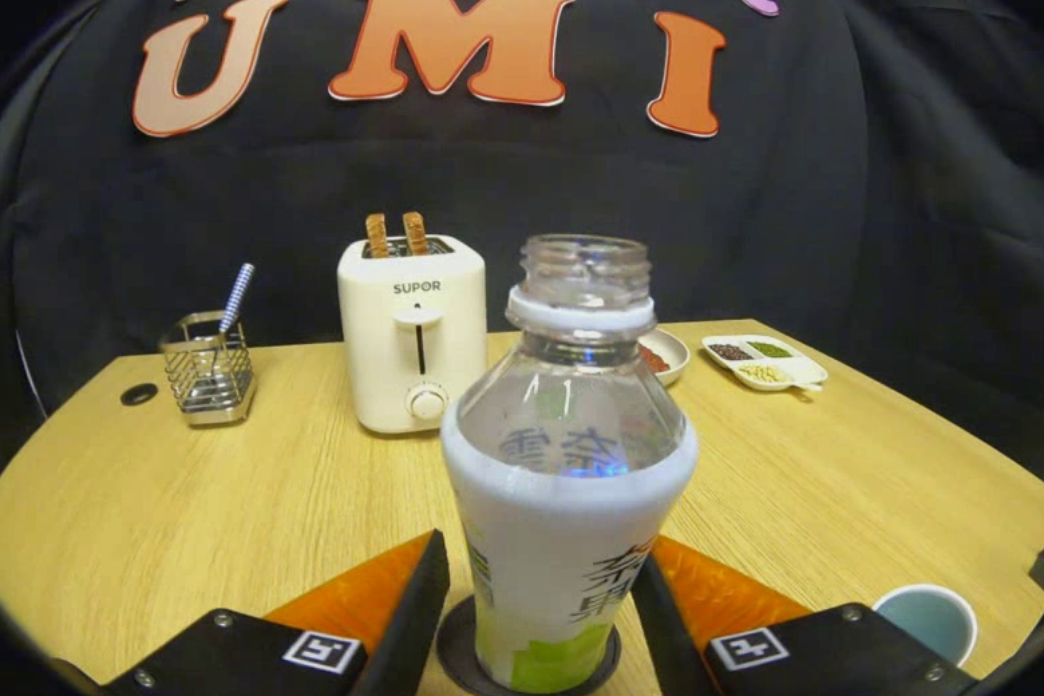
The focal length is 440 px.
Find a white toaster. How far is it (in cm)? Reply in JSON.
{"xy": [412, 297], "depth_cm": 30.5}
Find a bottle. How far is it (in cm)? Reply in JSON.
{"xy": [566, 435], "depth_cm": 8.6}
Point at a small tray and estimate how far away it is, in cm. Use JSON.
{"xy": [739, 351], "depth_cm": 58.9}
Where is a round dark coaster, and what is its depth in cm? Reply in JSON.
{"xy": [454, 645], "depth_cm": 16.7}
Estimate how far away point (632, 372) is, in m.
0.095
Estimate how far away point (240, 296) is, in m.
0.371
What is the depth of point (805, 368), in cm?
53.1
